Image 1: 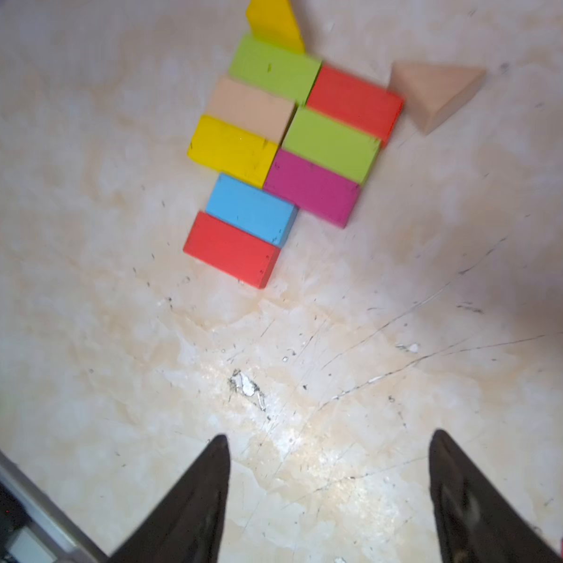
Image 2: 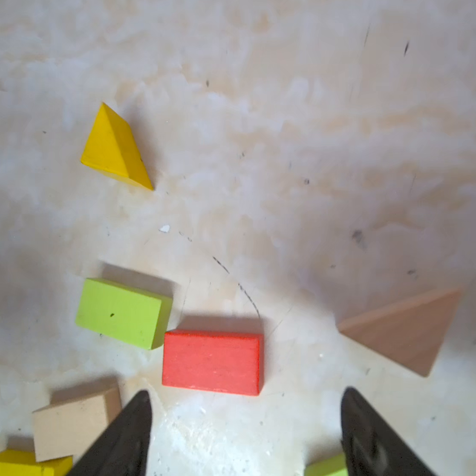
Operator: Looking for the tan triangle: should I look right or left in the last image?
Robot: right
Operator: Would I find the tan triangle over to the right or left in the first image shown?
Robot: right
